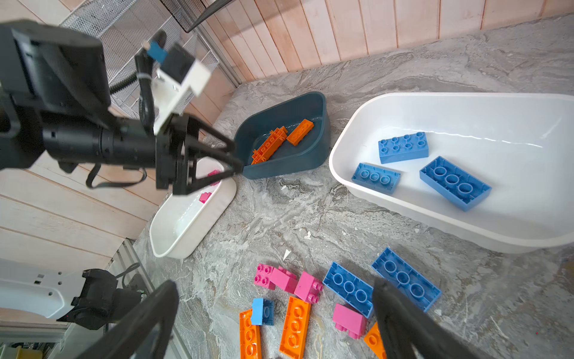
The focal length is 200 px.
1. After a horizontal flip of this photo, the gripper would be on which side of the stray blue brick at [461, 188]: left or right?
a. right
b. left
a
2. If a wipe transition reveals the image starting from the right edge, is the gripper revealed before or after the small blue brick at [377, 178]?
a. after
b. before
a
